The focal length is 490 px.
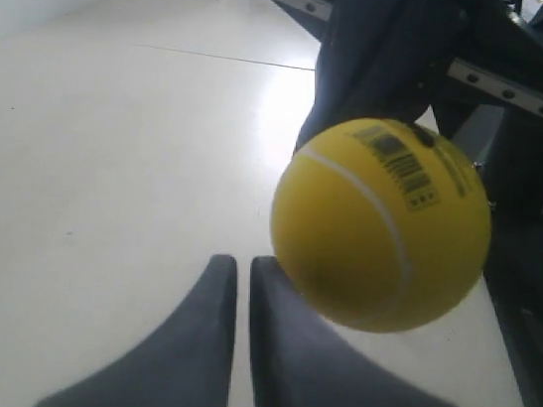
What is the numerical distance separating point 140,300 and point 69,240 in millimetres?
93

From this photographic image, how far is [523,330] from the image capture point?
37.2 cm

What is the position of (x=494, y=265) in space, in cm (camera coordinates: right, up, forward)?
(18.6, -5.1, 42.2)

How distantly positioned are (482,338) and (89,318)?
27.5 cm

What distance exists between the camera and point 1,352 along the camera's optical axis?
1.017ft

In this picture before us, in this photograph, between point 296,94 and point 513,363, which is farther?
point 296,94

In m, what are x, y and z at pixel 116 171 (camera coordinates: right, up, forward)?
(-0.158, 0.033, 0.491)

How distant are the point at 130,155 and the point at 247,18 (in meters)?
0.608

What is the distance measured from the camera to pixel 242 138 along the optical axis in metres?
0.572

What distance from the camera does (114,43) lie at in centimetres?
82.0

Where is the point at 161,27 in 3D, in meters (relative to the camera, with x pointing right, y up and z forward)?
(-0.211, 0.338, 0.916)

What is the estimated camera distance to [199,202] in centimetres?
46.0

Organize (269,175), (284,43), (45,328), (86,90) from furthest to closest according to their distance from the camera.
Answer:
(284,43)
(86,90)
(269,175)
(45,328)

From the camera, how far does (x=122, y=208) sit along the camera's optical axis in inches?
17.37

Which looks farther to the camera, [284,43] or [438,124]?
[284,43]

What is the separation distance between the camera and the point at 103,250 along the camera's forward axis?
39.4 cm

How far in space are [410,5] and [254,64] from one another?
0.621 metres

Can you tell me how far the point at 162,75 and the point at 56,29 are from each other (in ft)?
0.962

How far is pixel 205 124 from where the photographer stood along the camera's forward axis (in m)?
0.596

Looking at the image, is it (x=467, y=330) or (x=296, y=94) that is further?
(x=296, y=94)

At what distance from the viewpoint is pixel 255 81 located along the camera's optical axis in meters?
0.723

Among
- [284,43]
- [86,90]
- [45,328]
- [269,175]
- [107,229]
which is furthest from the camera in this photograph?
[284,43]

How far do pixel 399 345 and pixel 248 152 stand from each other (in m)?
0.278
